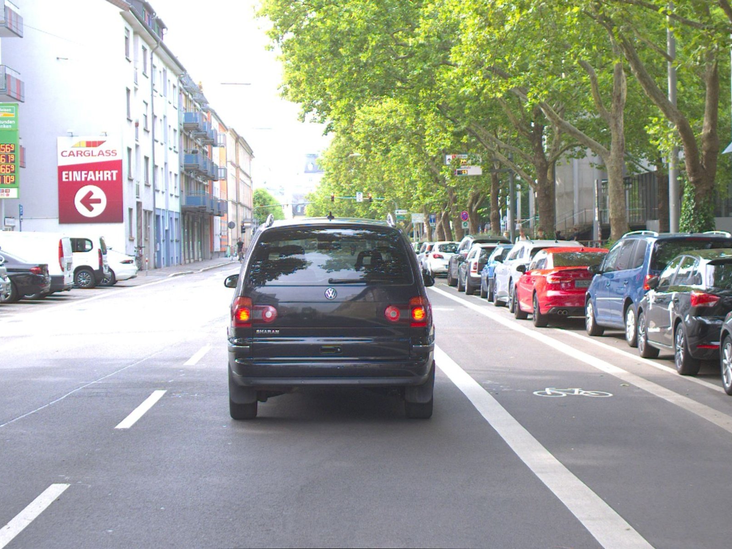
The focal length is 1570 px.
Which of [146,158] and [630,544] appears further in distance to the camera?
[146,158]

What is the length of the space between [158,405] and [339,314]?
10.5 feet

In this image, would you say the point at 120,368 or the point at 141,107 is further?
the point at 141,107

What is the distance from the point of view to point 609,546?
818cm

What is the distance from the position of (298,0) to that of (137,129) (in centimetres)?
2543

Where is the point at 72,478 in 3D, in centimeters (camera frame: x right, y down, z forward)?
(-196, 135, 1040)

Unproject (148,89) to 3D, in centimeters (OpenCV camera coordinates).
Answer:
(-1107, -935, 7978)

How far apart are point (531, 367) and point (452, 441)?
6.79m

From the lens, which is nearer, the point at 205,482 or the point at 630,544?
the point at 630,544

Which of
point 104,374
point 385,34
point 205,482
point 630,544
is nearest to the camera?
point 630,544

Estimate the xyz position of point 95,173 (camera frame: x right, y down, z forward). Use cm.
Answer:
(-1267, -471, 7309)

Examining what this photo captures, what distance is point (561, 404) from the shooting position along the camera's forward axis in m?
14.9

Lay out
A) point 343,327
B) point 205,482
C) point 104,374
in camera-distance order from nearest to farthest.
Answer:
1. point 205,482
2. point 343,327
3. point 104,374

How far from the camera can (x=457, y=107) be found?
221 feet

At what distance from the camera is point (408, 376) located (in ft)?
40.1

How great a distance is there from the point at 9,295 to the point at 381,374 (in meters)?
26.1

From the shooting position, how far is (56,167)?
7316 centimetres

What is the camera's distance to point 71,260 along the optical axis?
43.3 m

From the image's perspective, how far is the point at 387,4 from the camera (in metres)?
46.6

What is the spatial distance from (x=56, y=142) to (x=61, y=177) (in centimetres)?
164

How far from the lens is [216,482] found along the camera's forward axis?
33.7 ft

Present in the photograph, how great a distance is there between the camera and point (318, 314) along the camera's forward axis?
12219 mm

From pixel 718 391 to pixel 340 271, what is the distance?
5668mm
